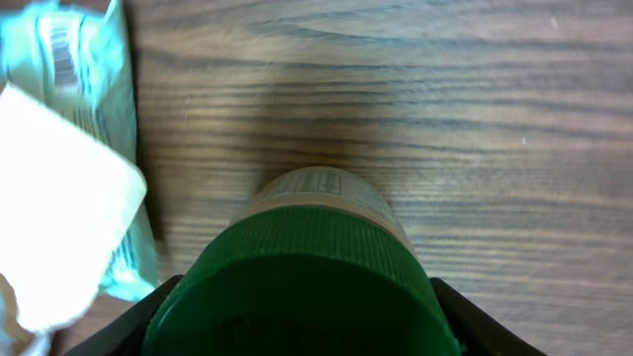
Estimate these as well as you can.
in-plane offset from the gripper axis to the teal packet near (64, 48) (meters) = 0.092 left / 0.065 up
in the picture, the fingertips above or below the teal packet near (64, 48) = below
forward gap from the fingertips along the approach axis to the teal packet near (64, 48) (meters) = 0.054
